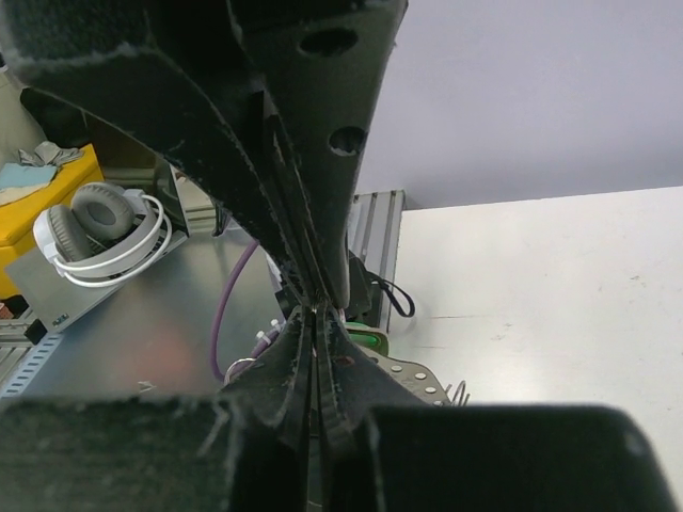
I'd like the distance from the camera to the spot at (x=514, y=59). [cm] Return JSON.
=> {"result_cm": 56.3}
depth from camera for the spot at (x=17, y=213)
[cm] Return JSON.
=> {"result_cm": 209.1}
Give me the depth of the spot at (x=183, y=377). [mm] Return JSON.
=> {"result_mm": 522}
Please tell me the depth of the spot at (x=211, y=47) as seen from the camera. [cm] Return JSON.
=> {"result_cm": 7.0}
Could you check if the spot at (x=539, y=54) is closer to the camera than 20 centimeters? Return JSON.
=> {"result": false}
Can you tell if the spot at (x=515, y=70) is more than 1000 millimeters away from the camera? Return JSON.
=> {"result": false}
